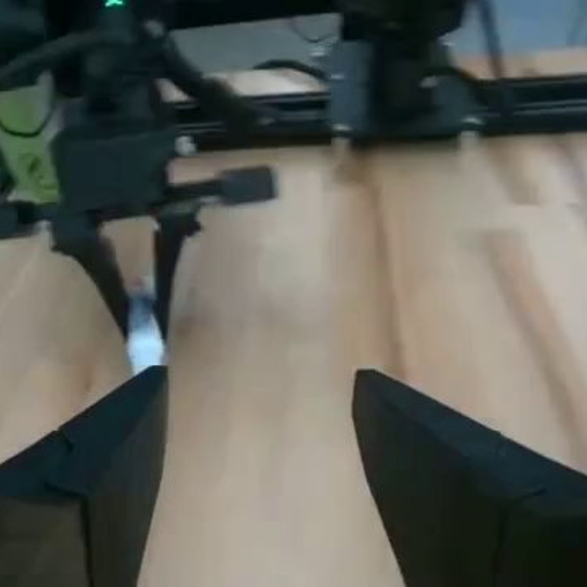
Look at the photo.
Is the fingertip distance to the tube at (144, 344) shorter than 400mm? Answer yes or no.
Yes

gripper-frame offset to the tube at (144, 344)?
Left by 57mm / down by 82mm / forward by 191mm

